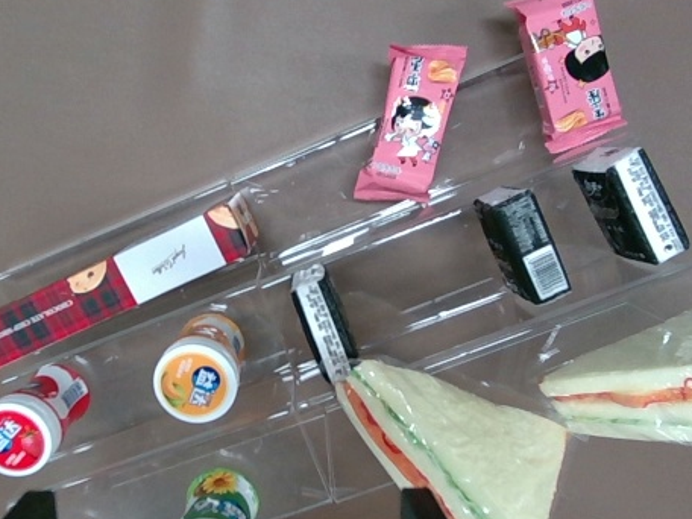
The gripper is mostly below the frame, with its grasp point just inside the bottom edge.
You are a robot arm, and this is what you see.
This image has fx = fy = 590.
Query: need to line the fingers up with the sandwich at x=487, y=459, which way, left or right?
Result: right
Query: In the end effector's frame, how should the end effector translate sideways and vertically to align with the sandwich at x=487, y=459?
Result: right: 13.4cm, down: 6.4cm
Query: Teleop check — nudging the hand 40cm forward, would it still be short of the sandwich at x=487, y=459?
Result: no
